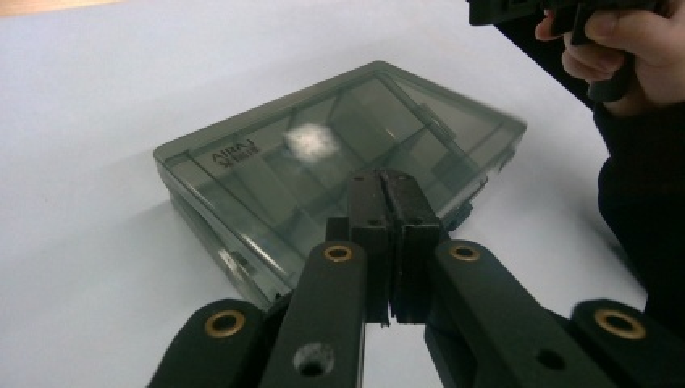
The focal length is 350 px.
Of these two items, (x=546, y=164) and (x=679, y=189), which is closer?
(x=679, y=189)

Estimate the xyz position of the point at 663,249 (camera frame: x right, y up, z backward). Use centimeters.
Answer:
(28.5, -4.9, -30.9)

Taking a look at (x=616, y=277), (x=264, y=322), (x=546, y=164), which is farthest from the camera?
(x=546, y=164)

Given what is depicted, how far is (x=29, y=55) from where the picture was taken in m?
0.242

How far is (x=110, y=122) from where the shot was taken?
23.8cm

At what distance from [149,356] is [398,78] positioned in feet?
1.053

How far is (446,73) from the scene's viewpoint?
0.408 metres

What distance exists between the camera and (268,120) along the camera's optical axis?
23.9 cm

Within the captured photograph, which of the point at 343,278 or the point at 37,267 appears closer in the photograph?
the point at 343,278

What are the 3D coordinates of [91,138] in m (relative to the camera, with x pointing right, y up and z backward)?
(-0.165, 0.037, -0.228)

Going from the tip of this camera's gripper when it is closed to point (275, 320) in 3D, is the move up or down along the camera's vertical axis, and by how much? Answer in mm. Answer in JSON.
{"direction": "down", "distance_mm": 22}

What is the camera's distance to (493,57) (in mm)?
461

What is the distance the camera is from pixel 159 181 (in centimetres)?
22.9

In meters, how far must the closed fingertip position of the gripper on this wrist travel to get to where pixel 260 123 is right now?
0.148

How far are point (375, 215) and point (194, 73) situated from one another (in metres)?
0.258

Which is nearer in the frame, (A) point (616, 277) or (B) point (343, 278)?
(B) point (343, 278)

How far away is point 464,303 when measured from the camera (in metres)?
0.061

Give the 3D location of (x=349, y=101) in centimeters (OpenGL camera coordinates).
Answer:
(0.6, 7.5, -28.1)

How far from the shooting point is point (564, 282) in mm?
308

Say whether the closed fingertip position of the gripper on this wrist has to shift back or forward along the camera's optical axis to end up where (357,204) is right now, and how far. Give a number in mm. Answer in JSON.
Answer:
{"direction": "back", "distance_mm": 21}

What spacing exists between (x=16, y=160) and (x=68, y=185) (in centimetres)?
3.2

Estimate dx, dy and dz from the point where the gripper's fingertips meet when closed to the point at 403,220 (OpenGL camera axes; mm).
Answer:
(4, -4, 30)

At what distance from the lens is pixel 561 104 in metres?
0.459

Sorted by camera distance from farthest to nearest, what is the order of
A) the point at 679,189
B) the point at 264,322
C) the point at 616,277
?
1. the point at 616,277
2. the point at 679,189
3. the point at 264,322

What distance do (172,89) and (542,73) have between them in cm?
46.8

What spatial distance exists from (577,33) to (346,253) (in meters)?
0.247

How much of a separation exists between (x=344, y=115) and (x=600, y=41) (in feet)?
0.579
